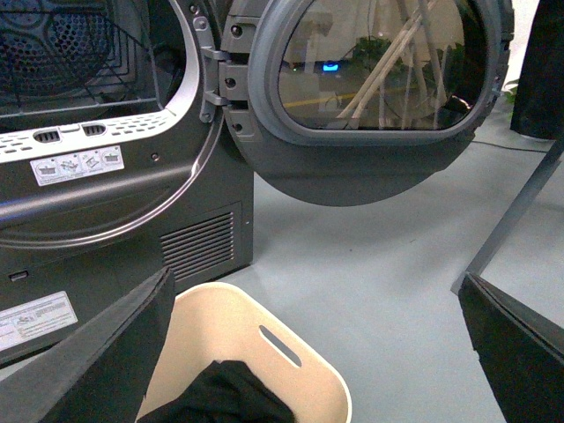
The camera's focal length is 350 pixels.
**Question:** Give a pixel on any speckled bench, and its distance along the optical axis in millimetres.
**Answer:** not found

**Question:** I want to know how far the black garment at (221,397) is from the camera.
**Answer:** 496 mm

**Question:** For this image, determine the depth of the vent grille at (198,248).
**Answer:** 736 mm

